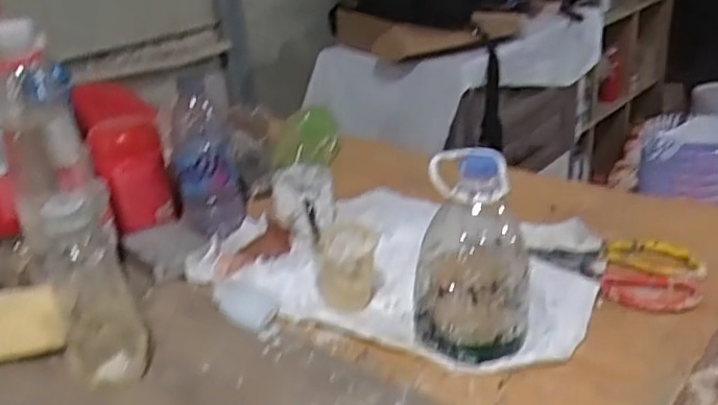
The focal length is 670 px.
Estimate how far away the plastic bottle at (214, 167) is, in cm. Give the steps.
Opposite edges: (185, 77), (222, 239)
Real span: about 20.0 cm
Span in pixels = sqrt((222 - 185)^2 + (239 - 77)^2) = 166 px
Distance from the camera = focal length * real span / span in pixels = 670 * 20.0 / 166 = 80.7 cm
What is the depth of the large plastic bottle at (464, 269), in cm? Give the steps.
Opposite edges: (474, 147), (474, 363)
Real span: about 18.7 cm
Span in pixels = 363 - 147 = 216 px
Distance from the camera = focal length * real span / span in pixels = 670 * 18.7 / 216 = 58.0 cm
